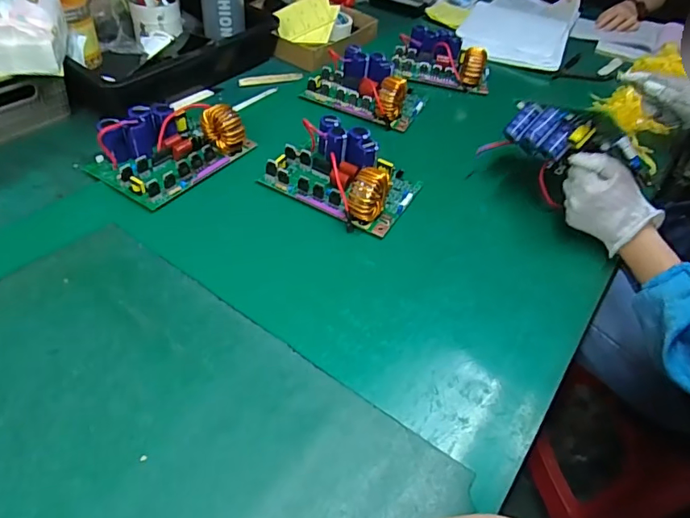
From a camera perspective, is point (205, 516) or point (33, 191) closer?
point (205, 516)

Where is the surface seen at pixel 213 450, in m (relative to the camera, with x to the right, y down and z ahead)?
(-0.112, 0.163, 0.410)

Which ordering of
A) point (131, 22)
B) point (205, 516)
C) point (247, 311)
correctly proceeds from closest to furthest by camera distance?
point (205, 516) → point (247, 311) → point (131, 22)

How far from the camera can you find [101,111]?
744 millimetres

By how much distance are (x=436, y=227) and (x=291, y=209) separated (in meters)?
0.191

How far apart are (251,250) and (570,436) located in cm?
105.2

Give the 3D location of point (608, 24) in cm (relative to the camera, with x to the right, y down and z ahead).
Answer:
(61.3, -54.4, 111.9)

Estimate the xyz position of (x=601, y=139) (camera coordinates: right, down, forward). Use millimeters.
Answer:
(319, -148, 599)

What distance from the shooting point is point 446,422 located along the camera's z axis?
1.478 feet

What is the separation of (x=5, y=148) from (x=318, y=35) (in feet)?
1.779

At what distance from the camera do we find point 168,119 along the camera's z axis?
67.0 centimetres

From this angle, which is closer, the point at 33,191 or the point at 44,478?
the point at 44,478

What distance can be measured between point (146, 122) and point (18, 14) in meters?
0.189

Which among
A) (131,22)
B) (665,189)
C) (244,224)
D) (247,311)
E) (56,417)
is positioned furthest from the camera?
(665,189)

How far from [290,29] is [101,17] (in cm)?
32.7

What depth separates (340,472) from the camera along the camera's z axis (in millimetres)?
405

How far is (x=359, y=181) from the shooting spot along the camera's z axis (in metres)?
0.585

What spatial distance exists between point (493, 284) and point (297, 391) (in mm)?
272

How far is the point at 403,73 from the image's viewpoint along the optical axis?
2.955ft

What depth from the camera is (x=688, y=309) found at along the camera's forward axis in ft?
1.664

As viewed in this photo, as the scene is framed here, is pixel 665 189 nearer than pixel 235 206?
No

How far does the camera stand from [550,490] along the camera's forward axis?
97.5 centimetres

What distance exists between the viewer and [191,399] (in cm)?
44.1
